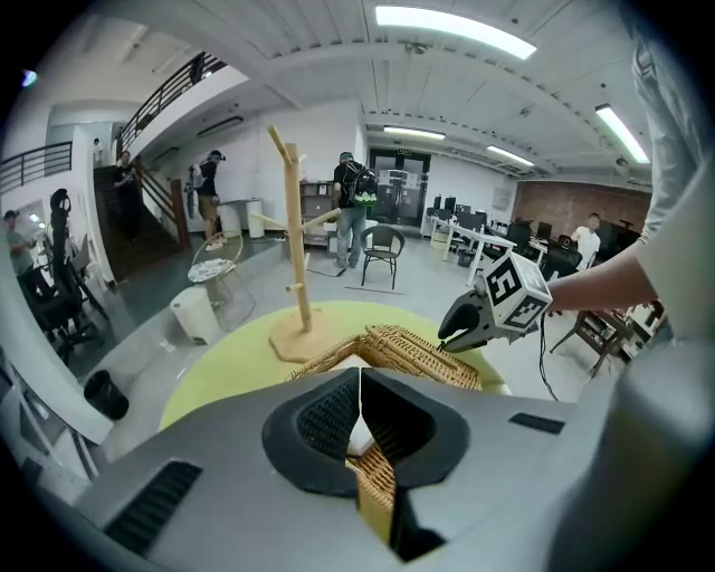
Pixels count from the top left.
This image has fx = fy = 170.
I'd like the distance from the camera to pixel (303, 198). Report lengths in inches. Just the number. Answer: 113.2
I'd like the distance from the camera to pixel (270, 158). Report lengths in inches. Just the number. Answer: 101.0
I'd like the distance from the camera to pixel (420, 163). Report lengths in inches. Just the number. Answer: 166.0
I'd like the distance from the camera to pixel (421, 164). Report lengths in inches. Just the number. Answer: 166.4
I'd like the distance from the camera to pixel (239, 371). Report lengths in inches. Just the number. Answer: 9.8
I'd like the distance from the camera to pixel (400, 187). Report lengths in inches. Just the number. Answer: 180.9
